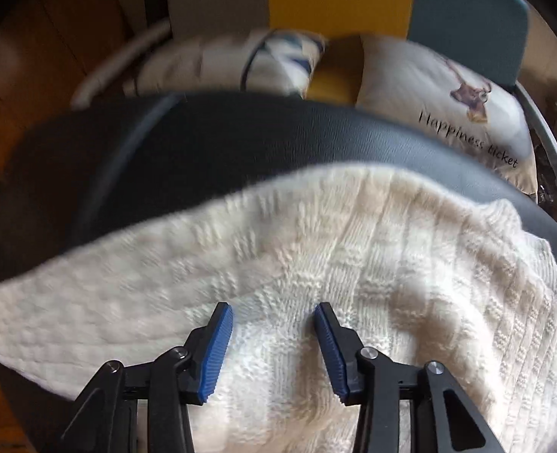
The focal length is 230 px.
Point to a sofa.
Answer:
(335, 7)

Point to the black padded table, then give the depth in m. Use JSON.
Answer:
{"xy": [278, 140], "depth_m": 0.200}

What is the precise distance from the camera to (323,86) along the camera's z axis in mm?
494

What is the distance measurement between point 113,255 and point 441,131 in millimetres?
551

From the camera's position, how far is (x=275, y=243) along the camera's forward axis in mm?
137

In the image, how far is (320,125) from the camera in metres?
0.204

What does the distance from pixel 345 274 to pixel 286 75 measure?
1.436 ft

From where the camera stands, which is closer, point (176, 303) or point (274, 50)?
point (176, 303)

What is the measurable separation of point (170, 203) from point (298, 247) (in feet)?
0.387

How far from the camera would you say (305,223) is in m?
0.140

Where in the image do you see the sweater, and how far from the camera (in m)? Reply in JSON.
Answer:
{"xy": [354, 284], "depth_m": 0.122}

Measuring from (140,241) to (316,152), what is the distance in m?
0.160

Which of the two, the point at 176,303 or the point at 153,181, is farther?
the point at 153,181

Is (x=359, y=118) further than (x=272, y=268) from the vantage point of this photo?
Yes

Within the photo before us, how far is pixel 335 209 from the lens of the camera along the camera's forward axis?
143 millimetres

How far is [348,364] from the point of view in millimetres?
68

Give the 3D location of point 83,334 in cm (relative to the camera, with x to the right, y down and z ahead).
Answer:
(-15.7, 8.3, 12.4)

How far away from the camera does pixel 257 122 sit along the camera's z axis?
8.38 inches

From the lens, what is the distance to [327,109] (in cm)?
21.4

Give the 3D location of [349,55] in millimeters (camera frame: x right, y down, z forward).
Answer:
(196, -473, 496)

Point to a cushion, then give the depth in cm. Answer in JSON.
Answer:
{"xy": [448, 106], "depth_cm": 34.0}
